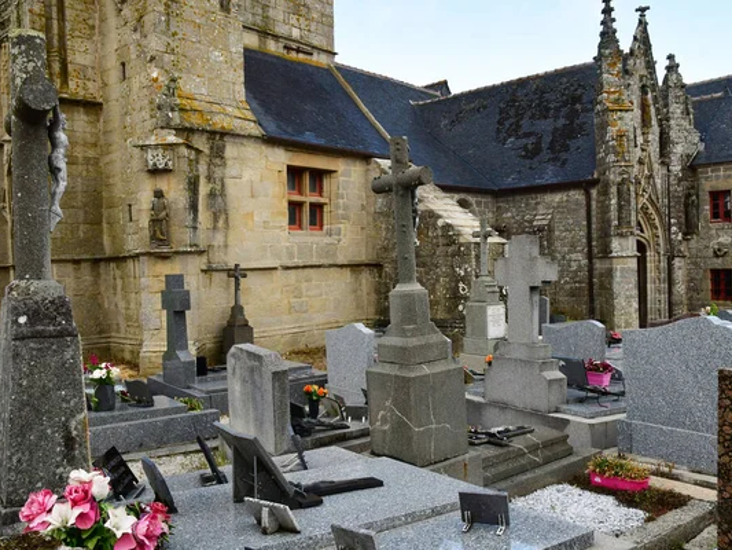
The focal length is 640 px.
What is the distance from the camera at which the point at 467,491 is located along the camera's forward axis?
4.26m

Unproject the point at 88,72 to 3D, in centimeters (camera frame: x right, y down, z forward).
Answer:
(-604, -441, 1399)

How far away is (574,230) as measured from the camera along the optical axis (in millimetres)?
18494

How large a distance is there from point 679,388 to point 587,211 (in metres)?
12.5

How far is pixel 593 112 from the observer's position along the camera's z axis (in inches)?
750

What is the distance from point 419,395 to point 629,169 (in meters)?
14.1

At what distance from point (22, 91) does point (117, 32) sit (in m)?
10.8

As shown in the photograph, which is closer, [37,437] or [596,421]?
[37,437]

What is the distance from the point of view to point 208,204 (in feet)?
42.7

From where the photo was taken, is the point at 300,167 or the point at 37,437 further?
the point at 300,167

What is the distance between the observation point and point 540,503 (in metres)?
5.71

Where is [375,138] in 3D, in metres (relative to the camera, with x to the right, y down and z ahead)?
(0.27, -3.87, 18.08)

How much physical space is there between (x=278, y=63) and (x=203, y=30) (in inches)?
185

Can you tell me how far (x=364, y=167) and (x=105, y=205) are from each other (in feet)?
21.0

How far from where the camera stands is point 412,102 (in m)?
24.5

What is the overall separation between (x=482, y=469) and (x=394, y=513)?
208cm

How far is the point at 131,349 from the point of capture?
13446 millimetres

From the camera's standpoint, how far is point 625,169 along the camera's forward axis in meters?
17.5

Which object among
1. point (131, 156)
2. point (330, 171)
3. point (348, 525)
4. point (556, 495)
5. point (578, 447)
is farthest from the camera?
point (330, 171)

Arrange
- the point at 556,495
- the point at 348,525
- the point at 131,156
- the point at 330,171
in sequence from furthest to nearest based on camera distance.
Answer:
the point at 330,171 → the point at 131,156 → the point at 556,495 → the point at 348,525

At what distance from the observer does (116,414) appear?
25.5 ft

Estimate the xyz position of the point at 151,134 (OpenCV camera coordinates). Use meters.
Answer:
(-4.20, -2.76, 12.57)

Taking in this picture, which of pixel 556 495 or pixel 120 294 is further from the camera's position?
pixel 120 294
